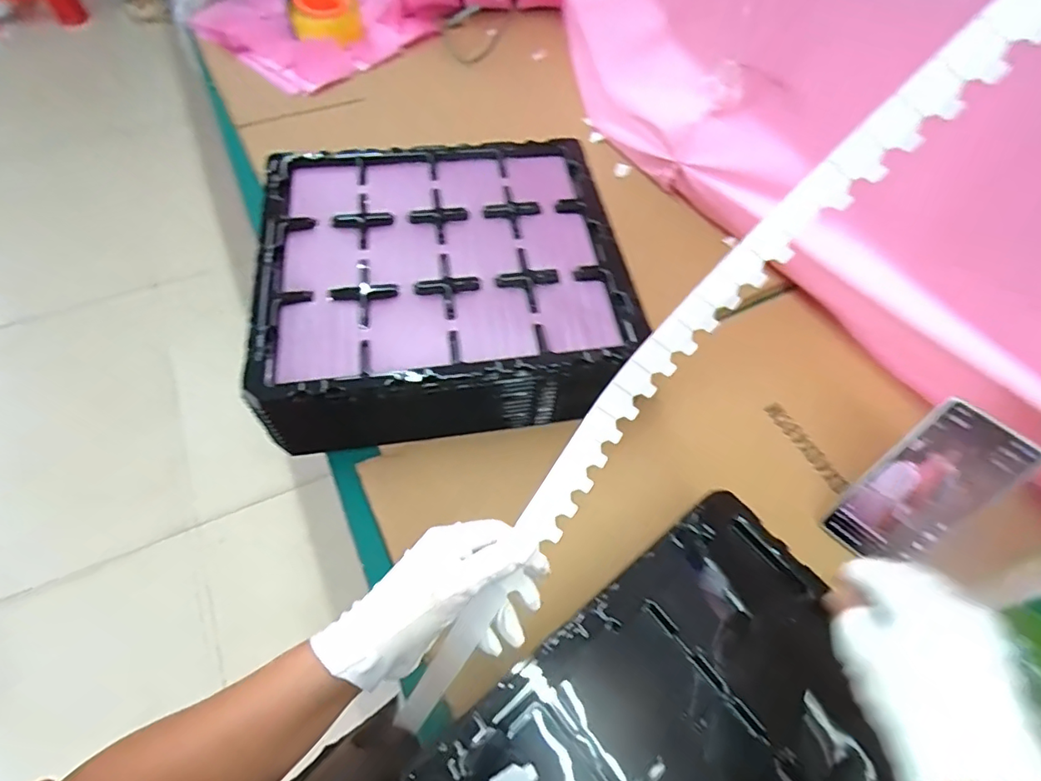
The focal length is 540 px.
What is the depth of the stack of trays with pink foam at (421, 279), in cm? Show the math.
Opposite edges: (247, 333), (649, 333)
Physical span ~ 45.1 cm
Span in the image = 649 - 247 = 402 px
Distance = focal length * physical span / span in the image = 540 * 45.1 / 402 = 60.6 cm
